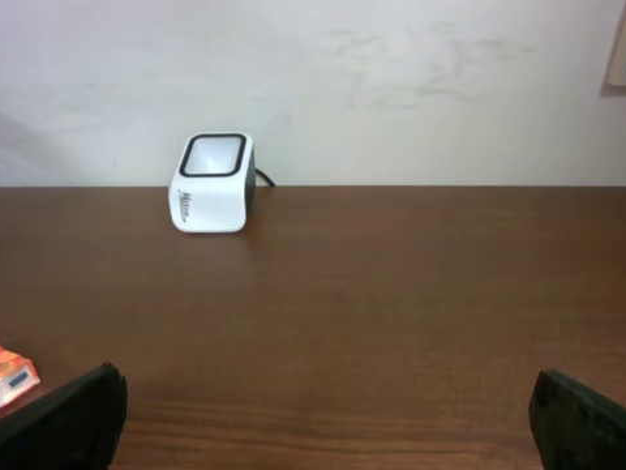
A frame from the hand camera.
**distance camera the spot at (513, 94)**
About 54.5 centimeters.

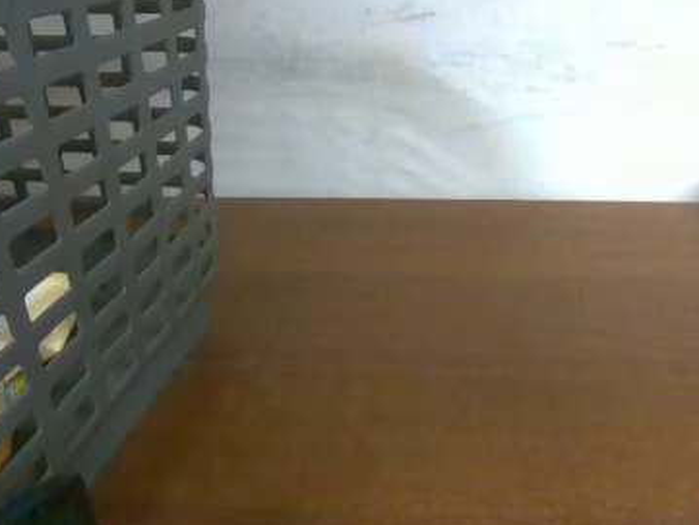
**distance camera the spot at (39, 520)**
About 8.5 centimeters.

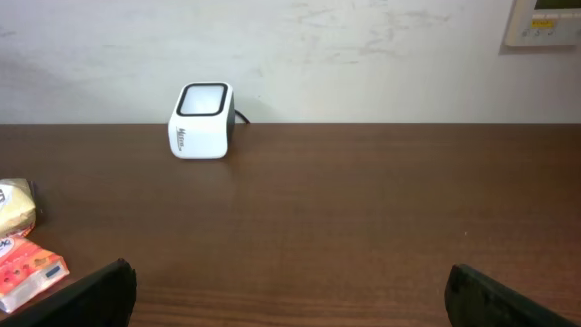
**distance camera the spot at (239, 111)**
About 62.5 centimeters.

